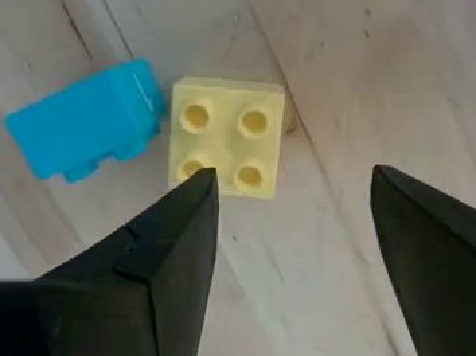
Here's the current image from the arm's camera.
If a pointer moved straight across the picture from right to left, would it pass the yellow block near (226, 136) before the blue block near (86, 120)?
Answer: yes
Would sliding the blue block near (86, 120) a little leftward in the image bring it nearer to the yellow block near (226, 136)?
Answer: no
